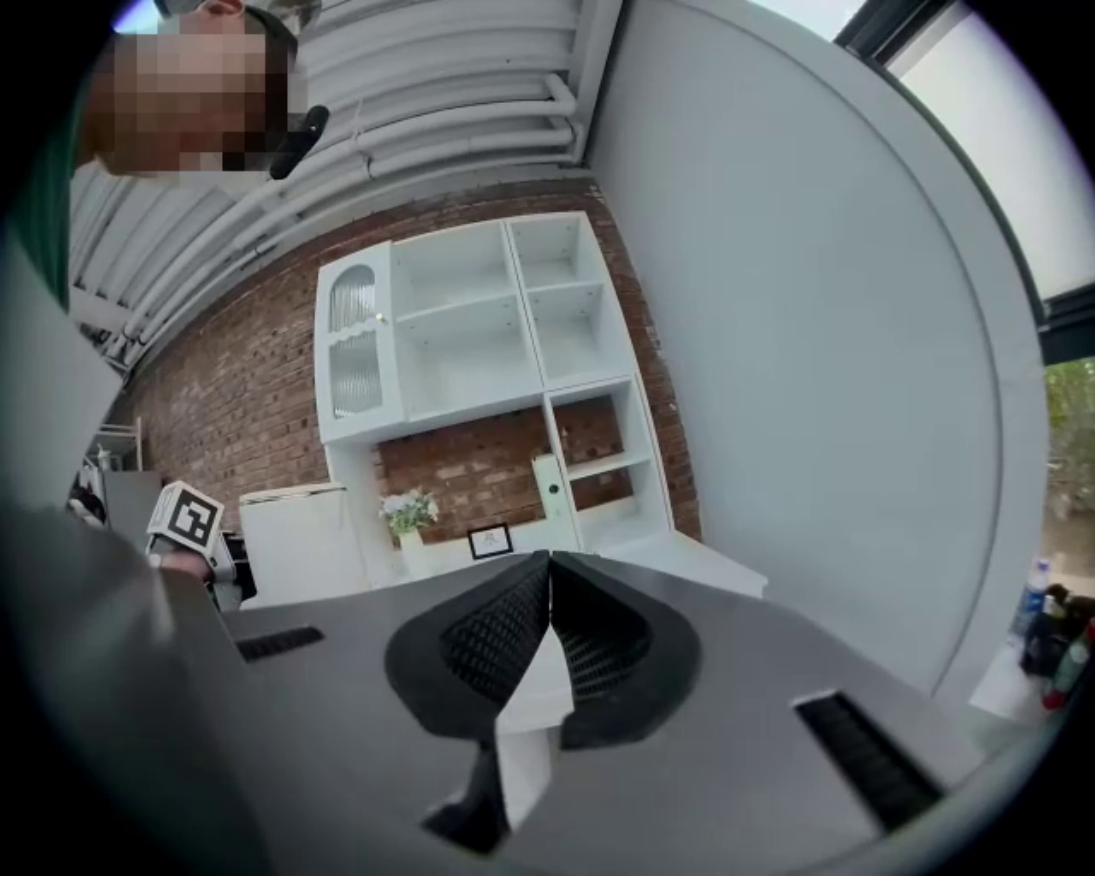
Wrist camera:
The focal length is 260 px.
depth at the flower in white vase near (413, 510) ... 723mm
